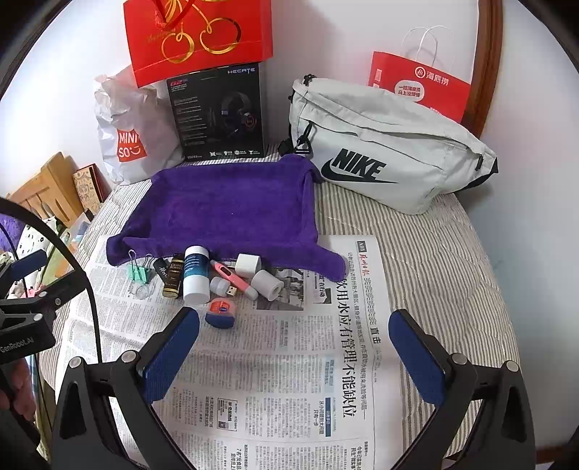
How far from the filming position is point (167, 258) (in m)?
0.326

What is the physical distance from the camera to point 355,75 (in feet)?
1.327

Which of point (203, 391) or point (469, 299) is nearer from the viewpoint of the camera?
point (203, 391)

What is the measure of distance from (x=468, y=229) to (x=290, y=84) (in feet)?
1.717

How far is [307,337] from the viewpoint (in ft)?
0.827

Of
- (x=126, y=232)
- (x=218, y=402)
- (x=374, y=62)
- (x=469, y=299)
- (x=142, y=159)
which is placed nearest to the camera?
(x=218, y=402)

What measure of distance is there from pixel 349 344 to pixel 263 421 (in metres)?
0.135

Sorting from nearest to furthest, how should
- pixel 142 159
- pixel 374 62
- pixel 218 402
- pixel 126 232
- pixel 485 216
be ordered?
pixel 218 402 → pixel 126 232 → pixel 374 62 → pixel 142 159 → pixel 485 216

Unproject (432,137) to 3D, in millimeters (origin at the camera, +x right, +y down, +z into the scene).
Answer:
(227, -179, 284)

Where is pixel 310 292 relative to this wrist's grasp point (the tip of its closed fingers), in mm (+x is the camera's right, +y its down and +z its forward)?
(21, 25, 163)

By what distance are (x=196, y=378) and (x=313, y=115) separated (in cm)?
44.7

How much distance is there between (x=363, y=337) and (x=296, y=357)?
0.276 feet

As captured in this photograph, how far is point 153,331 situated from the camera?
0.245m

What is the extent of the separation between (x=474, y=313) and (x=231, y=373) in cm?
36.7

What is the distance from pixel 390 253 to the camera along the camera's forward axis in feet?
1.094

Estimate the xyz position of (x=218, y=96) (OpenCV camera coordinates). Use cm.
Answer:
(-15.9, -31.8, 37.5)

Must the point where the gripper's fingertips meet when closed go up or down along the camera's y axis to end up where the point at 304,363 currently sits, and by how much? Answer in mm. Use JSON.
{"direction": "down", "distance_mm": 93}

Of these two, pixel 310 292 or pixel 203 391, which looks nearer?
pixel 203 391

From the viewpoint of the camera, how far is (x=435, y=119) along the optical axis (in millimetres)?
290

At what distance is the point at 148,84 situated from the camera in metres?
0.346

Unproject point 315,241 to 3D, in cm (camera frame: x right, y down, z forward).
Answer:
(2.8, -0.6, 29.8)

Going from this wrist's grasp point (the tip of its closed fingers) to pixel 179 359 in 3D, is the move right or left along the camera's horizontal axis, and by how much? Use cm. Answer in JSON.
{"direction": "left", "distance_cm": 5.1}

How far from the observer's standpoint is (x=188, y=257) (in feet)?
0.933

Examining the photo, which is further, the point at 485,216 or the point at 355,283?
the point at 485,216

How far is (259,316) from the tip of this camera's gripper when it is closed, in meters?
0.158

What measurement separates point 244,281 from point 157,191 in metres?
0.298

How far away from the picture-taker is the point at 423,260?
1.062 feet
